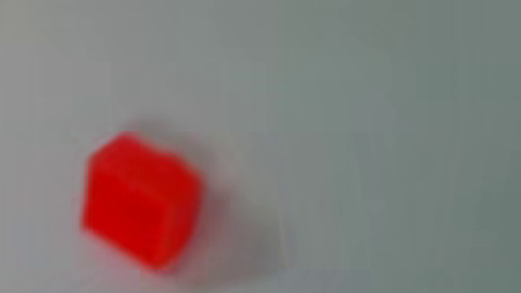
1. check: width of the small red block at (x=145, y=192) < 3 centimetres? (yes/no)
yes
